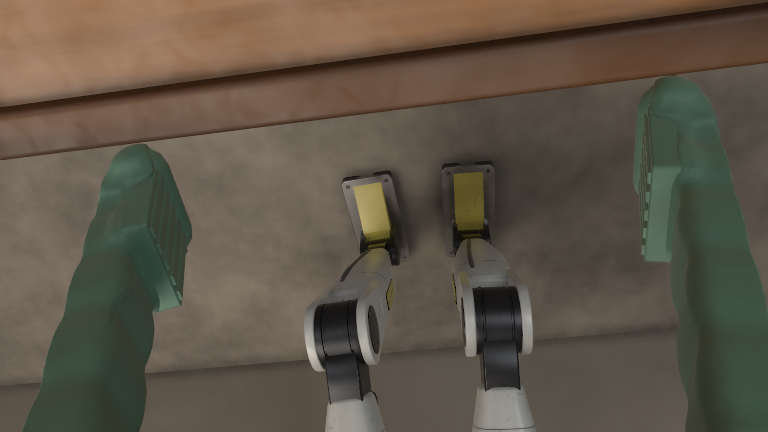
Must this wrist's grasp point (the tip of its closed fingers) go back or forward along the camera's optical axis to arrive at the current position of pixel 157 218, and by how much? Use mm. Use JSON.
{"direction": "back", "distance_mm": 25}

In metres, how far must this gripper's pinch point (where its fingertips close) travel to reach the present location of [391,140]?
1.093

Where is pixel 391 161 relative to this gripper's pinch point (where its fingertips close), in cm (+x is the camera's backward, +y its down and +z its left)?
(-111.1, -9.6, -1.1)

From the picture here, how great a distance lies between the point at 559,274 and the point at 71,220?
1095 millimetres

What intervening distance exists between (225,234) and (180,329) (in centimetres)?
32.7

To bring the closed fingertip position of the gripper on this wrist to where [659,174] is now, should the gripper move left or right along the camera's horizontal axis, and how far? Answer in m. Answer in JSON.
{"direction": "right", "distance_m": 0.053}

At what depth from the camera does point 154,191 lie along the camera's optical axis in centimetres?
15.9

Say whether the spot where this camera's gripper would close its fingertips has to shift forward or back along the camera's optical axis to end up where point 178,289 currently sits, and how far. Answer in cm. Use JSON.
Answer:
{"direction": "back", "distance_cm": 2.1}

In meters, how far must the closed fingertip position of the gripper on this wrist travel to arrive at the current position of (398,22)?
0.184

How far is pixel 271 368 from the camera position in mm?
1596

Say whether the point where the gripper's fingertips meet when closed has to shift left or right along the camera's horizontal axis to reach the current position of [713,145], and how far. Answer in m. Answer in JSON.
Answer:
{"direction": "right", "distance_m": 0.068}

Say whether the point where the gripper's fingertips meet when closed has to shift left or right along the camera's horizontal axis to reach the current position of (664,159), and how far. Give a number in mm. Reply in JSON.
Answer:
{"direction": "right", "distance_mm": 55}

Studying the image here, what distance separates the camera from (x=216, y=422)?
1475 mm

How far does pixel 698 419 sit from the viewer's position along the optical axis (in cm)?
8.8

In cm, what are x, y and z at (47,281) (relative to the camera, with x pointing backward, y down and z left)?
(-149.0, 15.5, 79.5)

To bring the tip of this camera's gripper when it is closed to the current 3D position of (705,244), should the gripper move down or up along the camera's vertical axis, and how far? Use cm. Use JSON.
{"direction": "down", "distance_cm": 2.0}

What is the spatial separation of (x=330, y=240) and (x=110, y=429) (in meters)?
1.297

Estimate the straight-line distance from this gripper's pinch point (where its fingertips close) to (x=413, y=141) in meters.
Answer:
1.094

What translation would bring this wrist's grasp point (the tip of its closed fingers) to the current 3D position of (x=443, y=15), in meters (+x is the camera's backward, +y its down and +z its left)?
(-0.159, -0.092, -0.027)

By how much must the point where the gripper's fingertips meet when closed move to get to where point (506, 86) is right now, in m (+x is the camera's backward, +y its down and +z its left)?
(-0.167, -0.056, -0.062)
